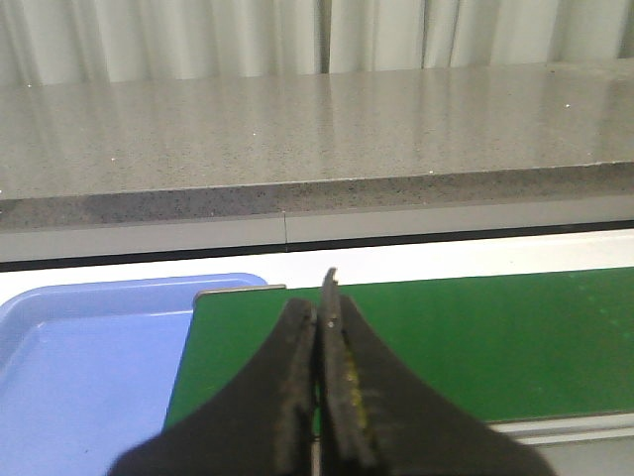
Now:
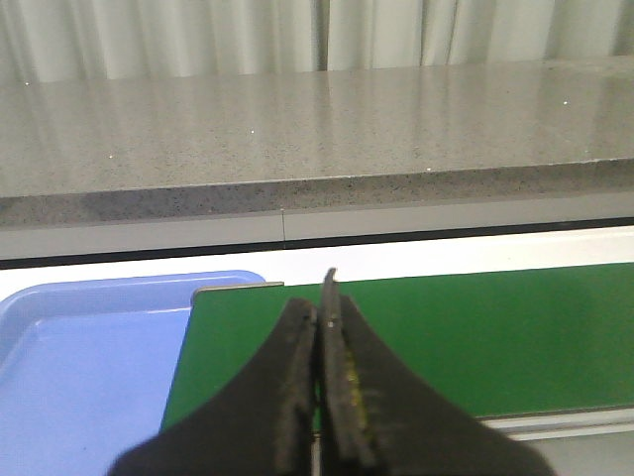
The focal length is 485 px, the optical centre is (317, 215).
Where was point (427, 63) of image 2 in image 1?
[429, 66]
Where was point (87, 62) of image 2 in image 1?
[89, 65]
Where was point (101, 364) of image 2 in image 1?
[102, 367]
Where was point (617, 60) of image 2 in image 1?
[620, 63]
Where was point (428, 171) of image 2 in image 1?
[430, 173]
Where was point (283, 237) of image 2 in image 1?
[285, 240]
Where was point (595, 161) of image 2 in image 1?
[598, 163]
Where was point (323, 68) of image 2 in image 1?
[325, 71]
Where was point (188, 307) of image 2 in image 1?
[190, 310]
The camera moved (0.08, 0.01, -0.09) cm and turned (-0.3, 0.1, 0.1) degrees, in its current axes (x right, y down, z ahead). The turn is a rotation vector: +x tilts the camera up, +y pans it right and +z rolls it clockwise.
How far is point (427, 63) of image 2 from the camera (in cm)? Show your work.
Same point in image 1: (429, 66)
Lens distortion: small
With the camera's turn undone = (429, 66) rotated by (0.3, -0.1, -0.1) degrees = (428, 63)
Shift in x = 428 − 427 = 1 px, too small to triangulate
Estimated depth ≈ 111.6 cm
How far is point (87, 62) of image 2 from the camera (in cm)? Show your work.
Same point in image 1: (89, 65)
Lens distortion: small
With the camera's turn undone = (89, 65) rotated by (0.3, -0.1, -0.1) degrees = (87, 62)
Shift in x = 87 − 87 = 0 px, too small to triangulate
Estimated depth ≈ 111.1 cm
